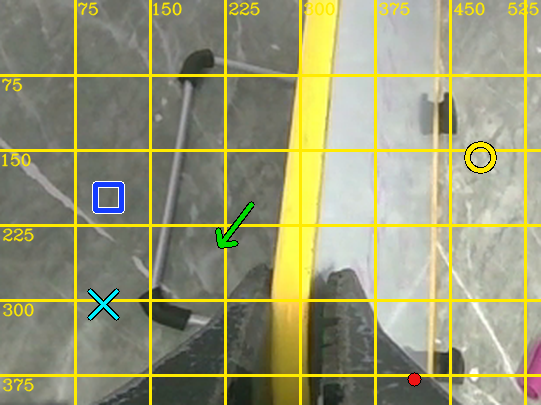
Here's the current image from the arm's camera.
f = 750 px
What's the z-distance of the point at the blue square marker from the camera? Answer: It's roughly 377 millimetres from the lens.
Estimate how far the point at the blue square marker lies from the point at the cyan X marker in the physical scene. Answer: Looks like 54 millimetres.
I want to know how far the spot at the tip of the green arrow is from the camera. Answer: About 388 millimetres from the camera.
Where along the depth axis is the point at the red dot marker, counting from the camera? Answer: About 90 millimetres from the camera.
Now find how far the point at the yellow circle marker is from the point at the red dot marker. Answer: They're about 418 millimetres apart.
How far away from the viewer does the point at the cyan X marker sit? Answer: Depth: 356 millimetres.
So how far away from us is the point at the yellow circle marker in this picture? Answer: Looks like 486 millimetres.
